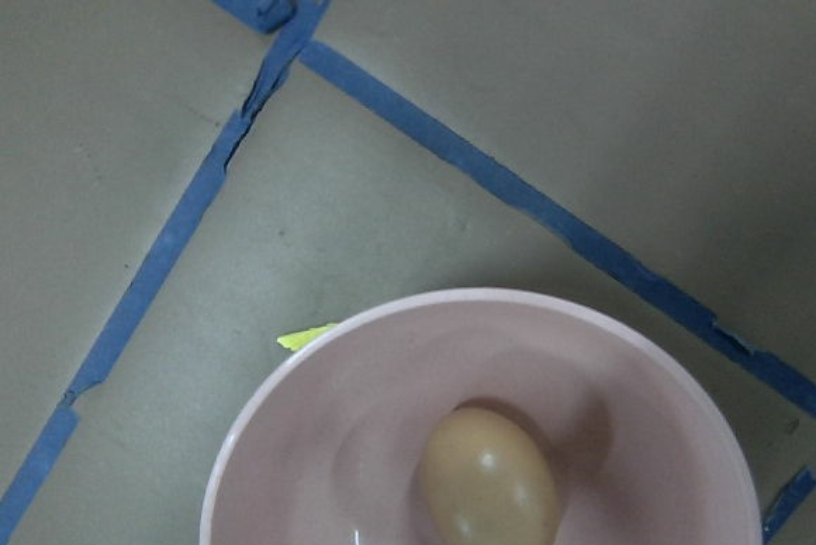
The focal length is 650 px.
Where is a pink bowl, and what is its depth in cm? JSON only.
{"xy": [314, 472], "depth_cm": 22.0}
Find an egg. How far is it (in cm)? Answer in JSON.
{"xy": [486, 479], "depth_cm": 20.6}
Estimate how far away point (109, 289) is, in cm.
23.4
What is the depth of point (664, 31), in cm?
21.5
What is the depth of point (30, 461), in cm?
24.6
